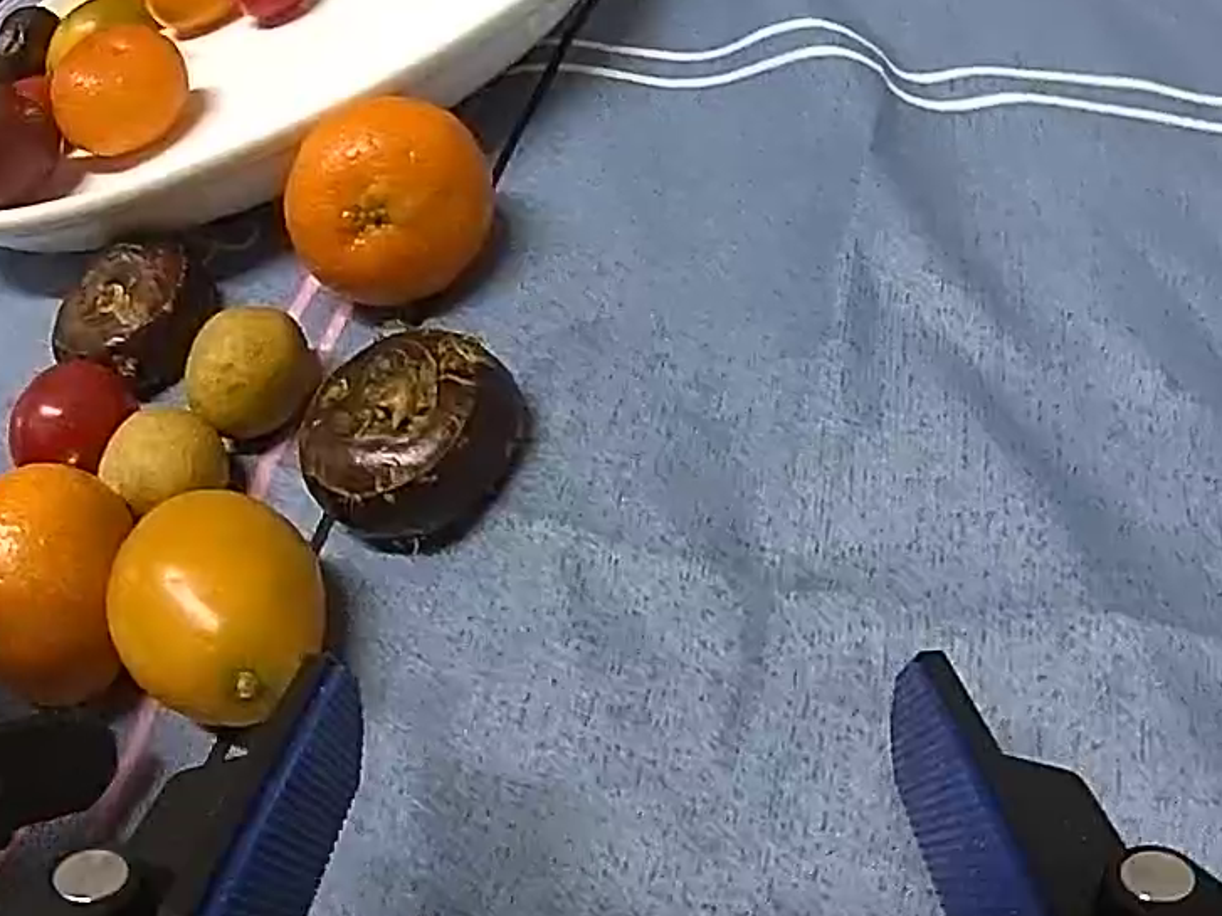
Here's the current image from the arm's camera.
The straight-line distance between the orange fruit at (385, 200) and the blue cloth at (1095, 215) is 15.0 centimetres.
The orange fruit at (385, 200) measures 4.5 centimetres across.
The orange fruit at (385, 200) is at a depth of 20.3 centimetres.
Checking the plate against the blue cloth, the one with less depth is the blue cloth.
